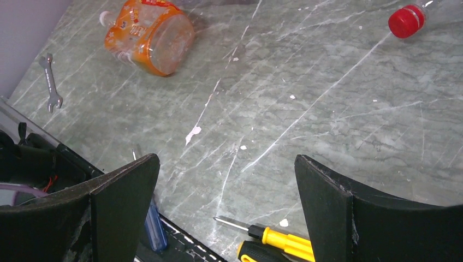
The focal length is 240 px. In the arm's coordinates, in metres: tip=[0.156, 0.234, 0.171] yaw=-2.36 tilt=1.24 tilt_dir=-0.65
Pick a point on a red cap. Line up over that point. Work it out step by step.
Red cap: at (407, 18)
Where the gripper would land: (278, 186)
Error right in the image ≈ 0.160 m
Error up in the image ≈ 0.168 m
Image right, in the arm's axes = (cos(yaw), sin(yaw)) = (cos(-2.36), sin(-2.36)) = (-0.710, -0.704)
Image up, in the arm's axes = (-sin(yaw), cos(yaw)) = (0.704, -0.710)
Move = error right · image right + error up · image up = 0.160 · (-0.710, -0.704) + 0.168 · (0.704, -0.710) = (0.005, -0.232) m
Target = tip + move = (0.156, 0.234) + (0.005, -0.232) = (0.161, 0.002) m
Length of the move = √(0.005² + (-0.232)²) = 0.232 m
Lined up before moving (within 0.02 m)? 0.232 ≥ 0.02, so no
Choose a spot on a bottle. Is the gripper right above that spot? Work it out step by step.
Bottle: at (150, 35)
Where the gripper would land: (278, 186)
Error right in the image ≈ -0.161 m
Error up in the image ≈ 0.212 m
Image right, in the arm's axes = (cos(yaw), sin(yaw)) = (cos(-2.36), sin(-2.36)) = (-0.710, -0.704)
Image up, in the arm's axes = (-sin(yaw), cos(yaw)) = (0.704, -0.710)
Move = error right · image right + error up · image up = -0.161 · (-0.710, -0.704) + 0.212 · (0.704, -0.710) = (0.264, -0.037) m
Target = tip + move = (0.156, 0.234) + (0.264, -0.037) = (0.420, 0.197) m
Length of the move = √(0.264² + (-0.037)²) = 0.267 m
Lined up (within 0.02 m)? 0.267 ≥ 0.02, so no
